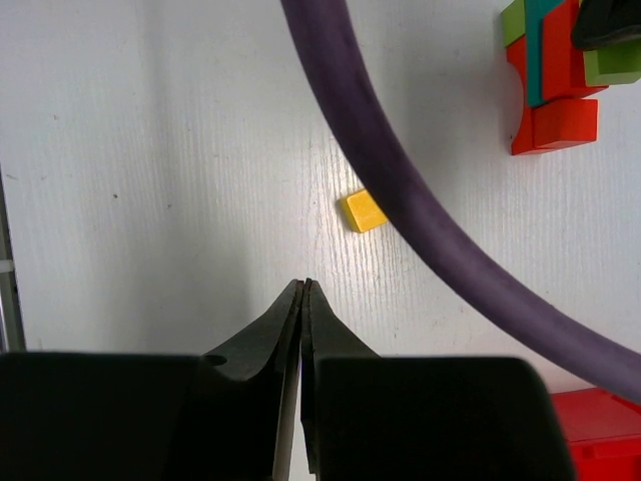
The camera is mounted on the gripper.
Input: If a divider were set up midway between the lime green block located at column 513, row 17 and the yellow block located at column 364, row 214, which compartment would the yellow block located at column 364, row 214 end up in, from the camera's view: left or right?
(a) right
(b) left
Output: (b)
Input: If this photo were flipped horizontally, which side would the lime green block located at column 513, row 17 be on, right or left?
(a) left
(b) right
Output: (a)
